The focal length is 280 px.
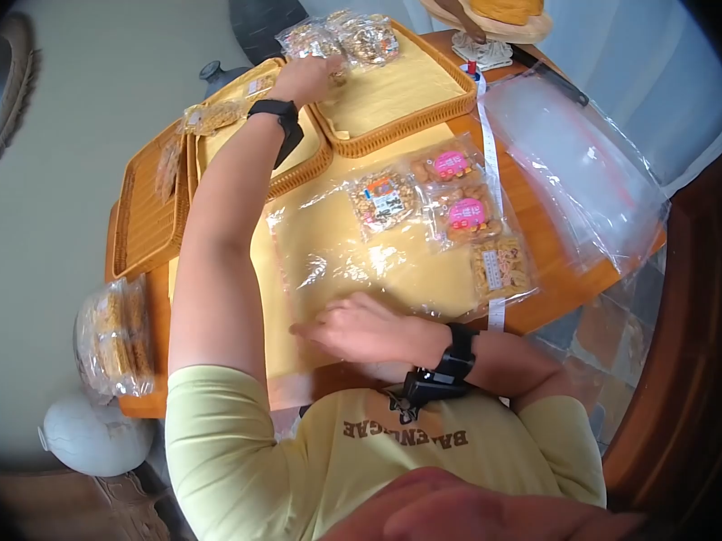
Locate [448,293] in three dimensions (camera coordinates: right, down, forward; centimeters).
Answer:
(10.4, 2.8, 32.0)

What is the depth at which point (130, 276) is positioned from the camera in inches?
15.88

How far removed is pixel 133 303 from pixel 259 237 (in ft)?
0.957

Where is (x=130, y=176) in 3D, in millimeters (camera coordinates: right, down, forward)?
(-610, -247, 511)

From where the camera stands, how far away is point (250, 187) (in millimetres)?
224

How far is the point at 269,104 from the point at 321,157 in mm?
124

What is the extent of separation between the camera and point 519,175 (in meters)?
0.323

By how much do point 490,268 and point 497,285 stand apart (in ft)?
0.070

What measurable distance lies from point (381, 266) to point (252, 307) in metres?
0.177

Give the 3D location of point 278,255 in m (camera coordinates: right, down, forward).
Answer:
(-0.115, -0.021, 0.374)

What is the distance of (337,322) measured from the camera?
0.892 ft

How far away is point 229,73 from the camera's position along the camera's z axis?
96.7 cm

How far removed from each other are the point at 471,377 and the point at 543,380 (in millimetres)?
86

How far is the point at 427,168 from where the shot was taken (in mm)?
343

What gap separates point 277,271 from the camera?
1.219ft

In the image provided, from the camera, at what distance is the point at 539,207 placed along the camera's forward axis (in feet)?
0.997

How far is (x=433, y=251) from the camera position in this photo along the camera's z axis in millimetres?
328

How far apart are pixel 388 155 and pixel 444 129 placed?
0.329 feet
